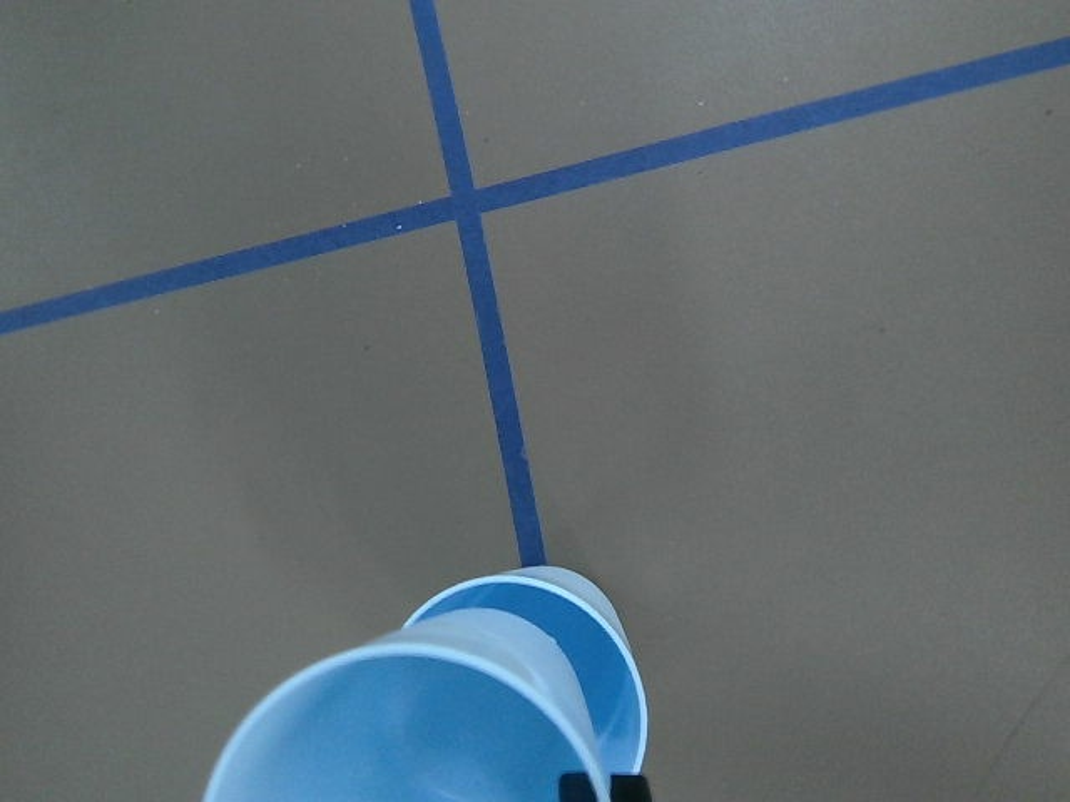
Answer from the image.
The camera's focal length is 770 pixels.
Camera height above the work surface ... 297 millimetres
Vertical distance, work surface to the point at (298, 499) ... 0 millimetres
